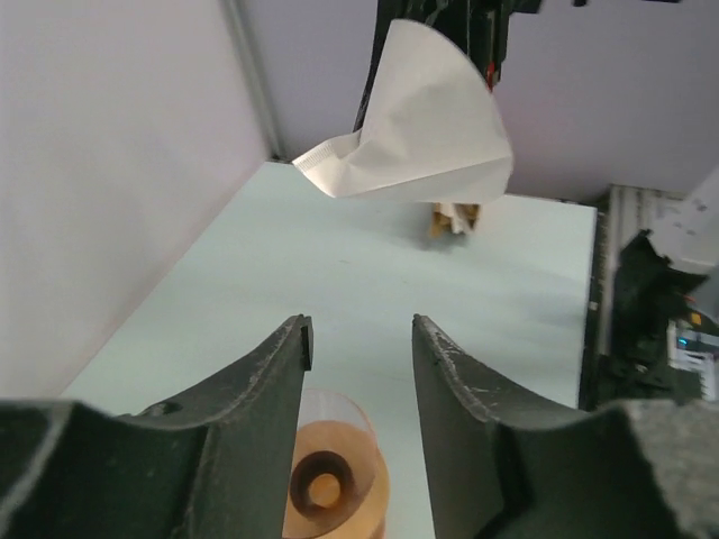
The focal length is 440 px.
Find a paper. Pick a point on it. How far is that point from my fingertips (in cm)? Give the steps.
Where the fingertips would meet: at (357, 325), depth ≈ 14.9 cm
Paper: at (433, 143), depth ≈ 20.9 cm
Forward = object depth - fingertip depth = 20.9 - 14.9 = 6.0 cm
Right of the fingertips ≈ 3.5 cm
Down from the fingertips ≈ -8.0 cm
Total distance = sqrt(forward^2 + right^2 + down^2) = sqrt(6.0^2 + 3.5^2 + (-8.0)^2) = 10.6 cm
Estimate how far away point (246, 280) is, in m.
0.762
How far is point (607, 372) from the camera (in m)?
0.569
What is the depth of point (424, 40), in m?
0.207
